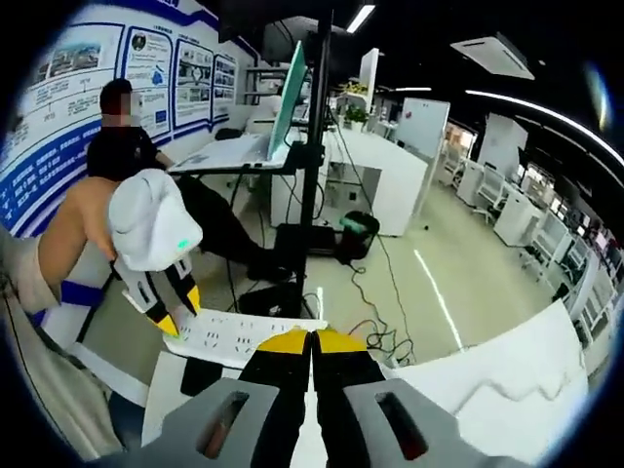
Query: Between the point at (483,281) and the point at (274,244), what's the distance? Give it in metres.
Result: 1.96 meters
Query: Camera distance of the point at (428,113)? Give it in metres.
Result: 1.52 meters
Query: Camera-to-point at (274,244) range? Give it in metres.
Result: 1.60 meters
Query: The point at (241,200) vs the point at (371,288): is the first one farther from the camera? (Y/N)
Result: Y
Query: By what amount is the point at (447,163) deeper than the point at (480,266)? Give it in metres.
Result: 1.95 meters
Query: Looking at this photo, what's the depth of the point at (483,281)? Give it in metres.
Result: 1.40 meters
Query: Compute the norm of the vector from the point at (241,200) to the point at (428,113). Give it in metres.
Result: 2.24 meters
